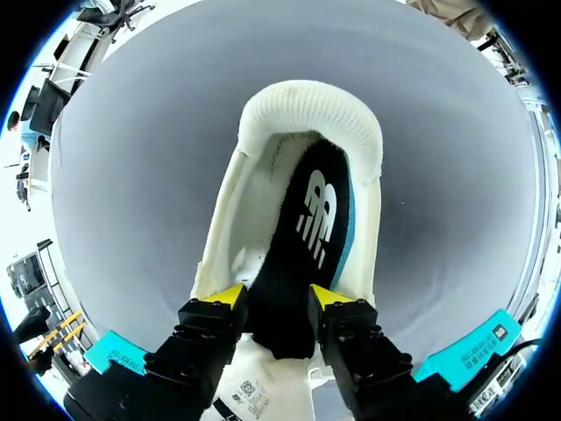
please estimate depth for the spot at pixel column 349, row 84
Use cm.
13.5 cm
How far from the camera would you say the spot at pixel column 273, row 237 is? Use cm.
13.1 cm
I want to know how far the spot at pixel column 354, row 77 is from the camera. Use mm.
133 mm
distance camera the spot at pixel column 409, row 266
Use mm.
161 mm
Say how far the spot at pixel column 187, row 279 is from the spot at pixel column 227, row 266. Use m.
0.127 m
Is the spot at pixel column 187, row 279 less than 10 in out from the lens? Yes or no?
yes
